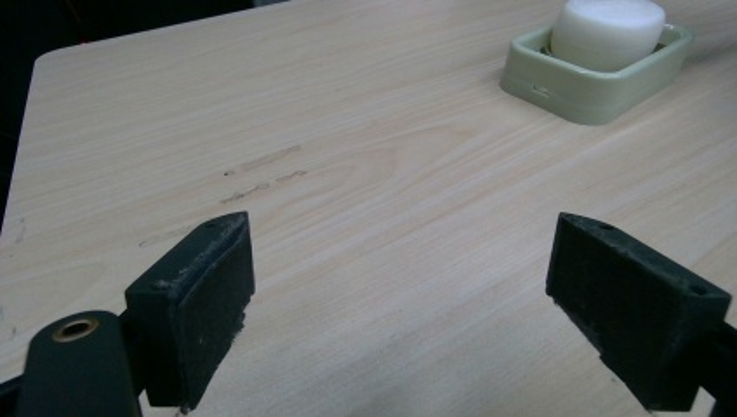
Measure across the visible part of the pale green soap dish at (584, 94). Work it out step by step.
True span ≈ 12.7 cm
Edge pixels: (502, 78), (676, 73)
Apparent span = sqrt((676 - 502)^2 + (78 - 73)^2) = 174 px
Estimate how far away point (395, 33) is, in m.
0.378
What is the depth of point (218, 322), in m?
0.078
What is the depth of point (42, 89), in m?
0.323
